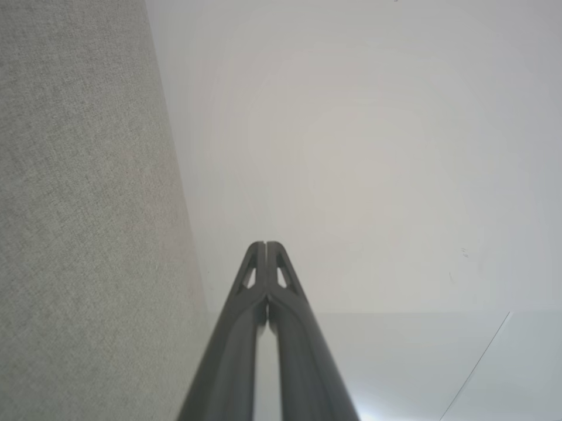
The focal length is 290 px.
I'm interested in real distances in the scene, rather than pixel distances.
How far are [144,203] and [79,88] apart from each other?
11.8 cm

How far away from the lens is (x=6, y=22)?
12.8cm

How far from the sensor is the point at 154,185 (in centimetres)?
29.6

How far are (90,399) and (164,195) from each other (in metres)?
0.200

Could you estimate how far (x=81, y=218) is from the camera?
0.183m

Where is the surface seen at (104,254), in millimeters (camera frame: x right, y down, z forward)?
(-132, 33, 208)

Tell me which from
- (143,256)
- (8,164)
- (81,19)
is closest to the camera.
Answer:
(8,164)

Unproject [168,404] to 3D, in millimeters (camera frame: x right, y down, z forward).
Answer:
(-132, 230, 333)

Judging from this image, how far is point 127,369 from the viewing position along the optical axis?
240 mm

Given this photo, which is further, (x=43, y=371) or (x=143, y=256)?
(x=143, y=256)

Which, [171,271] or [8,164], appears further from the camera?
[171,271]

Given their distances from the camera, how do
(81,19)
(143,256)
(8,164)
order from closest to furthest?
(8,164) < (81,19) < (143,256)

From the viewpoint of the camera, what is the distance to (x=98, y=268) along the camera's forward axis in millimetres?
200

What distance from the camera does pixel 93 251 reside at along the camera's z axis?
0.196 m

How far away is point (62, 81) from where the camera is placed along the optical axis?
0.548 ft

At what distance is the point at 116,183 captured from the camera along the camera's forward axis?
22.4 centimetres

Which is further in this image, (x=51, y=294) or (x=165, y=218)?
(x=165, y=218)

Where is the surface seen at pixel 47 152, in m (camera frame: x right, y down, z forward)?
(-0.136, -0.033, 0.156)

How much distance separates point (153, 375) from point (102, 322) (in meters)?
0.120

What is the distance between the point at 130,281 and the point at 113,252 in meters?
0.037

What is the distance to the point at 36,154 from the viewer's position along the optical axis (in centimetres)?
14.8

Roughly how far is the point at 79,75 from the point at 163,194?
155 millimetres

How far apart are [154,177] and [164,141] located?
6.2cm
